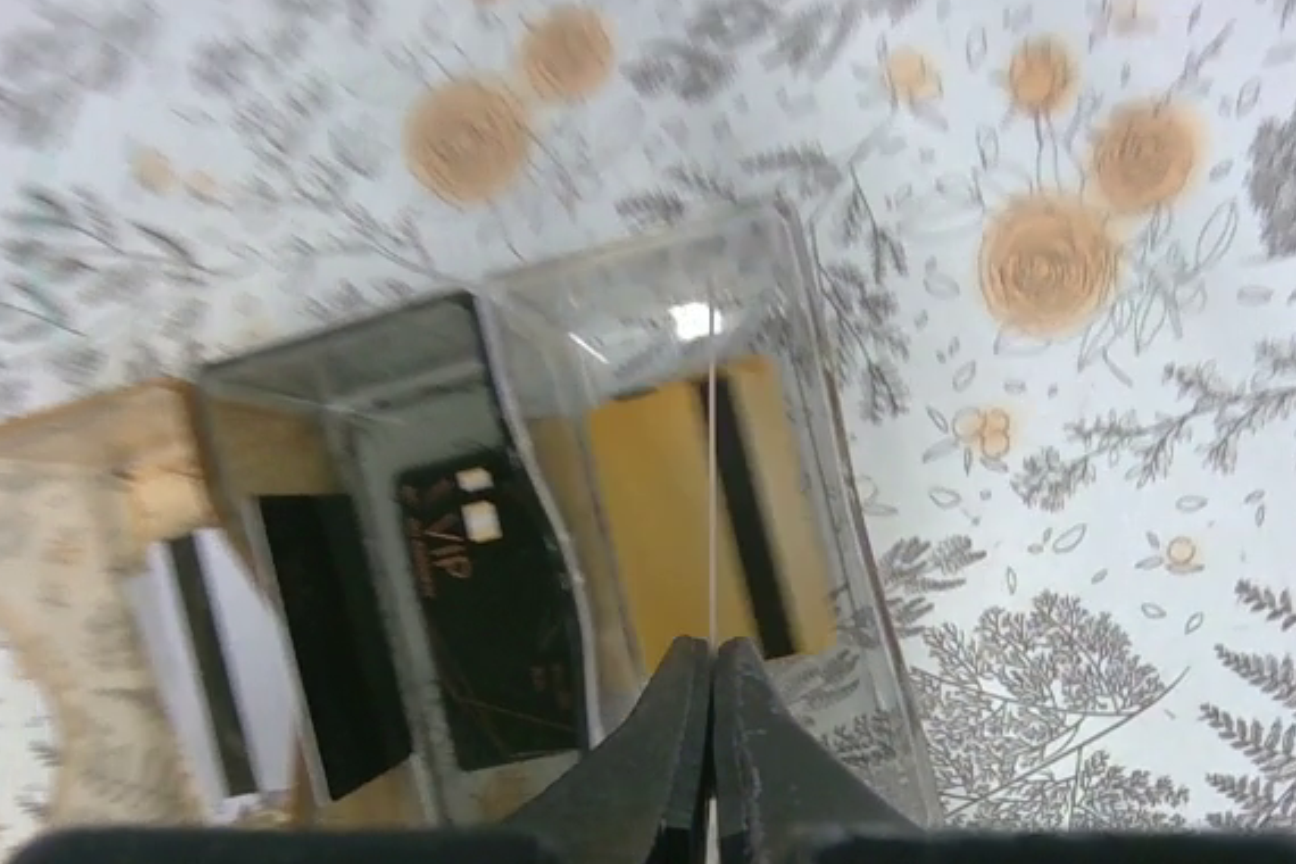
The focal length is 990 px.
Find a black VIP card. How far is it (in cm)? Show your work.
Pixel: (492, 574)
Edges: (464, 458), (531, 758)
Span in the image = √((531 − 464)² + (758 − 458)²) = 307 px
Physical span ≈ 9.5 cm
Distance from the camera = focal length × physical span / span in the image = 990 × 9.5 / 307 = 30.6 cm
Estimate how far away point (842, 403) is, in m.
0.298
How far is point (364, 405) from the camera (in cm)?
31.1
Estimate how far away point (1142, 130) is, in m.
0.287
